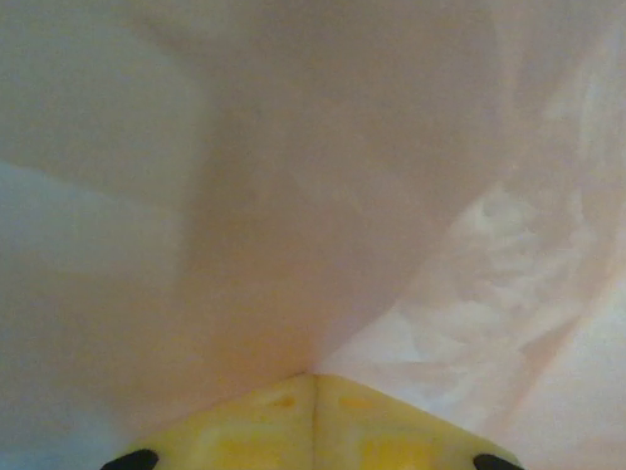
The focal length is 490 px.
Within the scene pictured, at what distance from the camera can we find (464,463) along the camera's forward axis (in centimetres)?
6.2

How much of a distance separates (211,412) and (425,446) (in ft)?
0.105

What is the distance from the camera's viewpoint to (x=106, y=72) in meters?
0.070

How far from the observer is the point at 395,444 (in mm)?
71

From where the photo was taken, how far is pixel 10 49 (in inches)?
2.48

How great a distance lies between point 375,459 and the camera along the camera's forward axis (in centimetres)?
7.2

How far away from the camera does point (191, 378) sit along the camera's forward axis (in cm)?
9.0

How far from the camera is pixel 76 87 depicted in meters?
0.068

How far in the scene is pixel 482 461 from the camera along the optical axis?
2.44 inches

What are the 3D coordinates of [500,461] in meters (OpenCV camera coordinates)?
(0.024, 0.029, 0.062)

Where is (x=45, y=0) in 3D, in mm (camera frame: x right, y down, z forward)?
(-34, -30, 63)

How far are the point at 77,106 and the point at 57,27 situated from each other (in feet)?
0.034

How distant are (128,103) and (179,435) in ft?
0.159

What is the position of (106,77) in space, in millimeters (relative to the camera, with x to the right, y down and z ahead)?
(-29, -22, 70)

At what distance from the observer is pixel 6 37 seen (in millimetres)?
62
